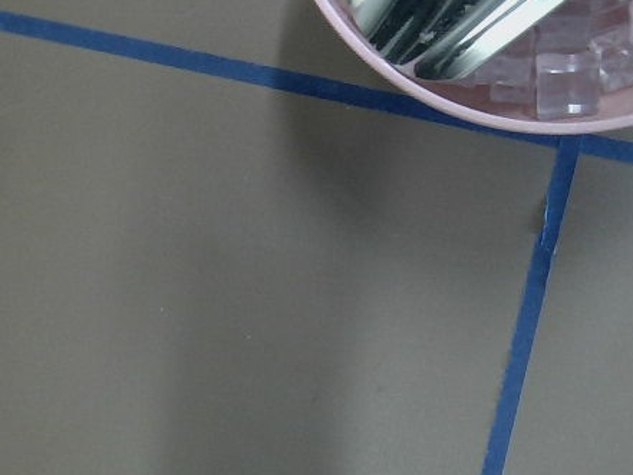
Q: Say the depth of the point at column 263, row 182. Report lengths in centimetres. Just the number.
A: 34
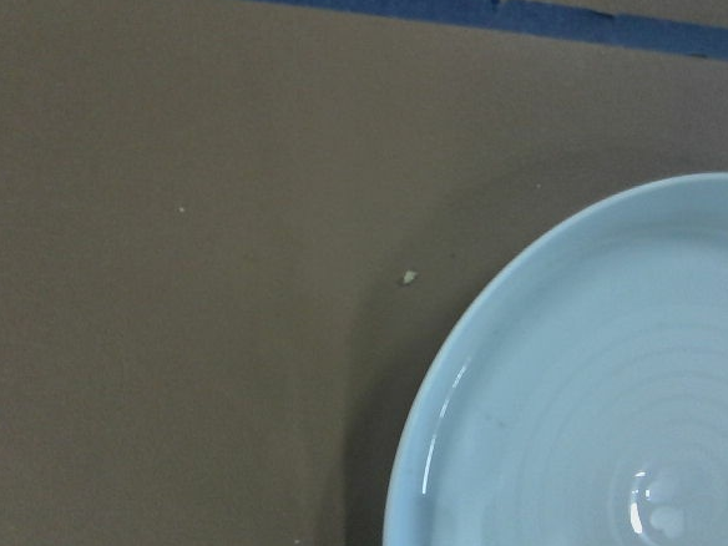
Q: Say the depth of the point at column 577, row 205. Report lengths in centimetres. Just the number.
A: 16
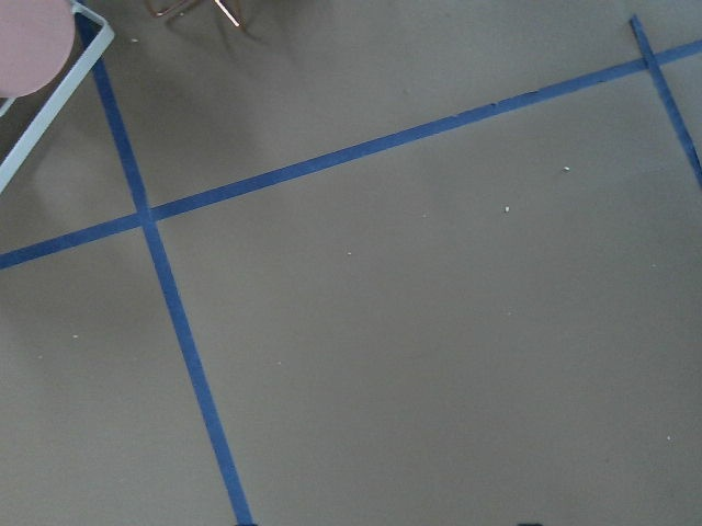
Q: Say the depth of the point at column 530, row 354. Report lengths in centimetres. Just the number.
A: 36
